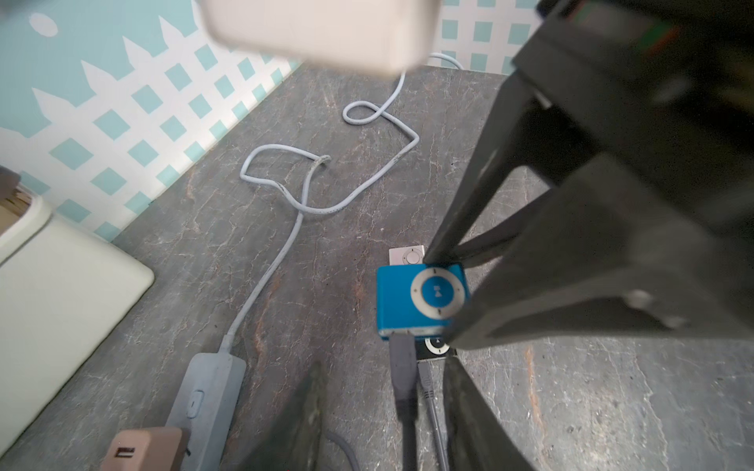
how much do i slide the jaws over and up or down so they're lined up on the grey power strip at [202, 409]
left 6 inches / down 6 inches
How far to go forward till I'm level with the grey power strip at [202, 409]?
3 inches
